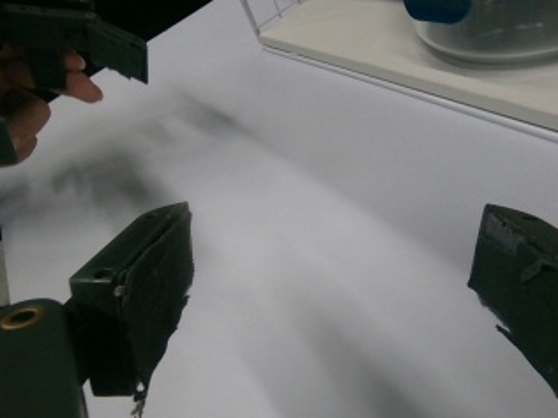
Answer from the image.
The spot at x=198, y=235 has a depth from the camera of 8.9 inches.
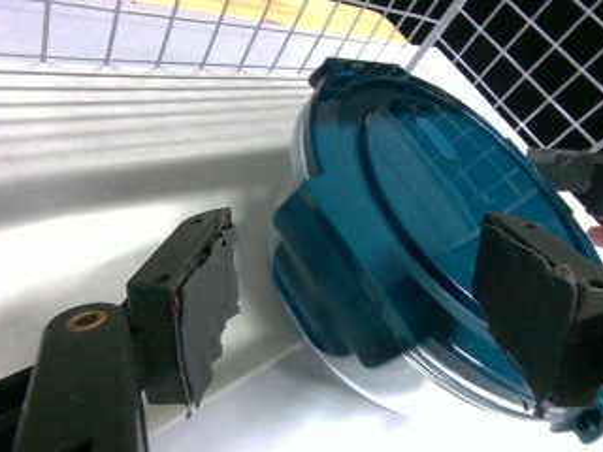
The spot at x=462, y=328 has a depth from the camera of 4.2 inches.
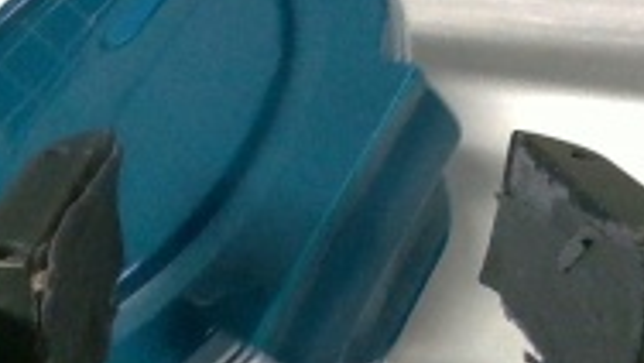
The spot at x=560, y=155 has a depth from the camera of 3.7 inches.
